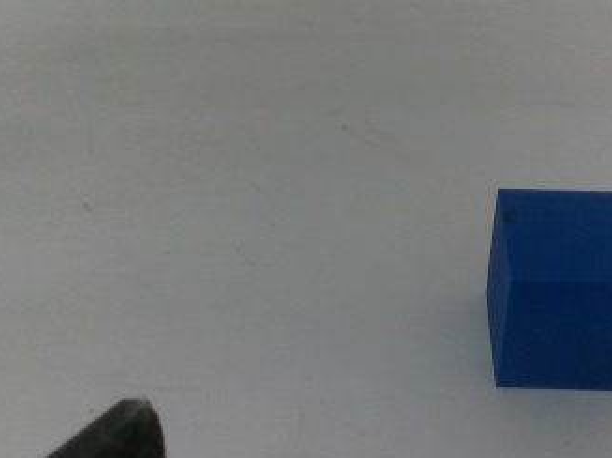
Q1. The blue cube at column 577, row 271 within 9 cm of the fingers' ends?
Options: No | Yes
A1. No

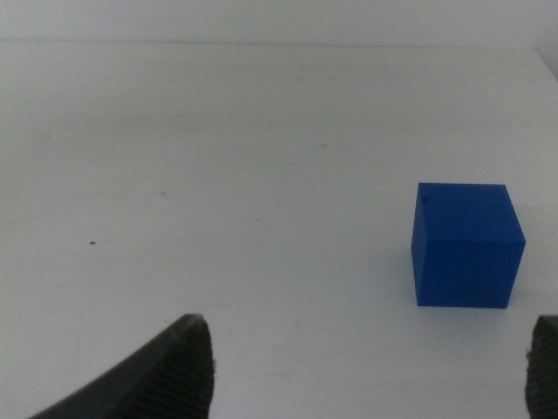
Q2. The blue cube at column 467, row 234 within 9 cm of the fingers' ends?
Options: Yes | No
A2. No

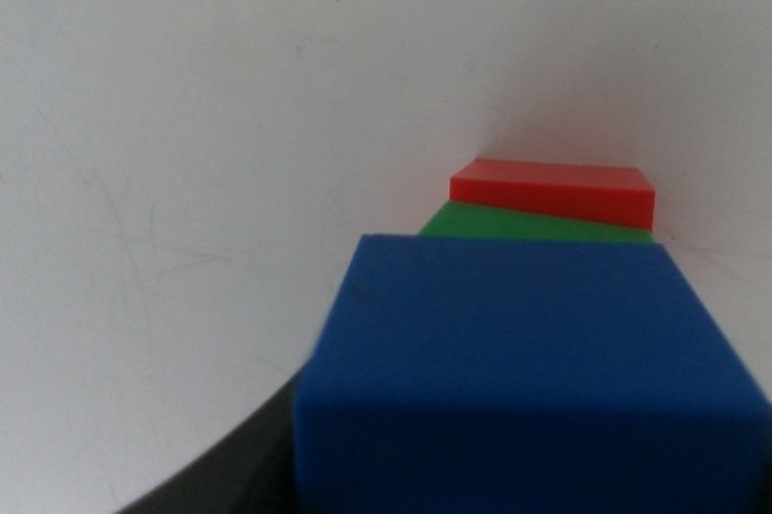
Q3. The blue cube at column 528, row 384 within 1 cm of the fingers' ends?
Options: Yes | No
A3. No

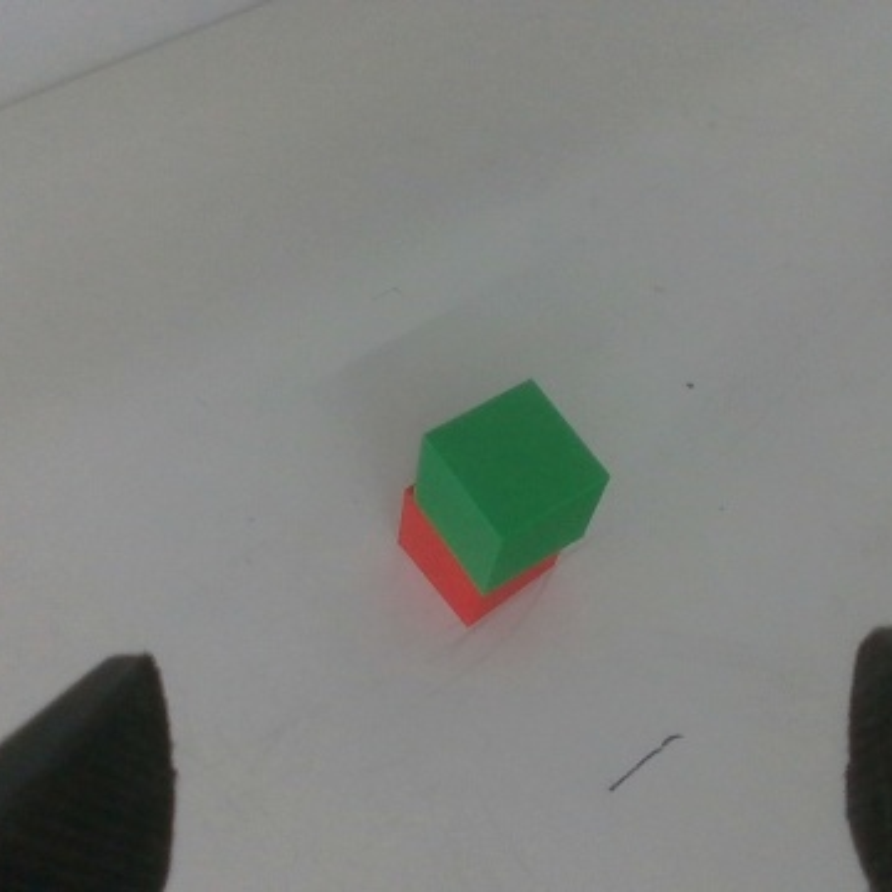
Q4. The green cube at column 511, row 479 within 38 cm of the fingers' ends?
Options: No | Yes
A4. Yes

